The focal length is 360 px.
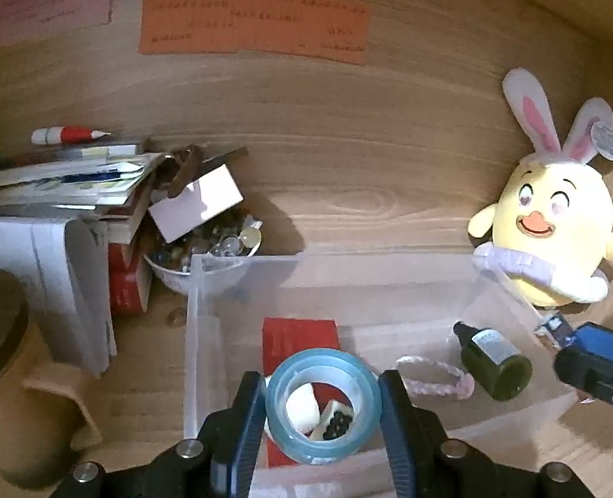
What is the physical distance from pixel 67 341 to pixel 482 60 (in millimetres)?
463

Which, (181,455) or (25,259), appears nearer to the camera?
(181,455)

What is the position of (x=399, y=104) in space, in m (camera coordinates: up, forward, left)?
(0.152, 0.342, -0.094)

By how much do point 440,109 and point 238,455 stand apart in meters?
0.381

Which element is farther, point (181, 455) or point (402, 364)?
point (402, 364)

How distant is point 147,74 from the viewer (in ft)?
0.894

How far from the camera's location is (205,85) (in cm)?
29.3

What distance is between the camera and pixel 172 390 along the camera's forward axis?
23.5cm

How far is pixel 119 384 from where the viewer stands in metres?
0.231

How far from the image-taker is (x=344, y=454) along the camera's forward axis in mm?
101

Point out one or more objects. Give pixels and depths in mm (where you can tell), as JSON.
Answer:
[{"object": "orange note", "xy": [253, 28], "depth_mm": 274}, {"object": "white roll", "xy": [301, 413], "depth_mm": 178}, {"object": "clear bin", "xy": [206, 356]}, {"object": "small printed block", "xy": [335, 420], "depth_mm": 193}]

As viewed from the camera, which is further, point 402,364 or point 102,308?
point 402,364

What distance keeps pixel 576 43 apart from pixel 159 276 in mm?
566

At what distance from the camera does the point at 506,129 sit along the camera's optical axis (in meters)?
0.377

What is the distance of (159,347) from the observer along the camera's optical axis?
0.878 feet

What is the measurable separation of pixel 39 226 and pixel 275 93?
0.763 feet

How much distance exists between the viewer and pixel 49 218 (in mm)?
172

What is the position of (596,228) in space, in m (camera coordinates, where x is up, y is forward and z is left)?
(0.032, 0.288, -0.306)
